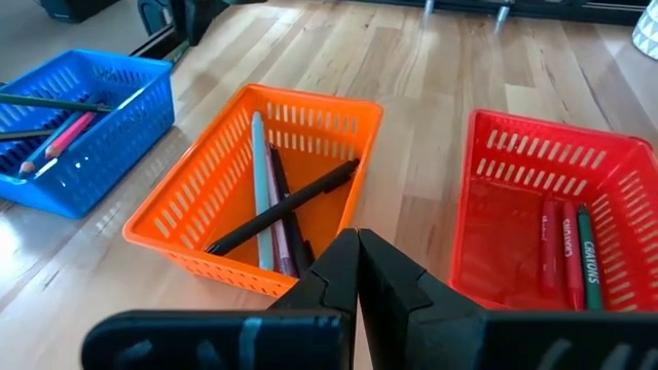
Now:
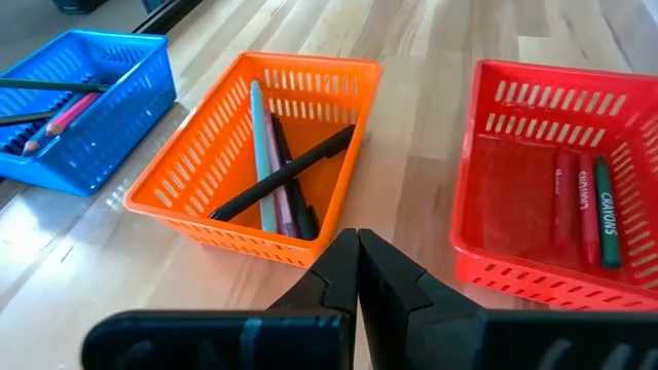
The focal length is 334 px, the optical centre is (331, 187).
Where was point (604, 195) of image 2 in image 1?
[586, 244]
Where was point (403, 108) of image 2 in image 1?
[398, 147]
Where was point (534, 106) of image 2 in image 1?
[522, 154]
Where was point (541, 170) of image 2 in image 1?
[528, 215]
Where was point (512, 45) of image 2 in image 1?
[500, 93]
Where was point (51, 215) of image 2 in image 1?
[37, 236]
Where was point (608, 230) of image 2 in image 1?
[591, 279]
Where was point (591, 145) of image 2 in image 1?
[574, 194]
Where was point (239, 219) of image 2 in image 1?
[235, 253]
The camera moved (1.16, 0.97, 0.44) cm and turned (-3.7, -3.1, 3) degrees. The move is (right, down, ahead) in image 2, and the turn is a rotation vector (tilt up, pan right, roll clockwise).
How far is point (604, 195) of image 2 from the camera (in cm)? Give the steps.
In image 1: (586, 244)
Lens distortion: small
Without the rotation = (586, 244) rotated by (3.7, 3.1, -3) degrees = (616, 210)
Parallax in y = 210 - 195 = 15 px
Pixels from centre = 210 - 187 = 23 px
Depth = (focal length * move down - pixels from centre * move ahead) / parallax = (334 * 0.97 - 23 * 0.44) / 15 = (323.98 - 10.12) / 15 = 313.86 / 15 = 20.9 cm
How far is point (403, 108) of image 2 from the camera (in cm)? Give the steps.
In image 1: (398, 147)
Lens distortion: small
Without the rotation = (398, 147) rotated by (3.7, 3.1, -3) degrees = (415, 120)
Parallax in x = 415 - 403 = 12 px
Pixels from centre = 415 - 331 = 84 px
Depth = (focal length * move right - pixels from centre * move ahead) / parallax = (334 * 1.16 - 84 * 0.44) / 12 = (387.44 - 36.96) / 12 = 350.48 / 12 = 29.2 cm
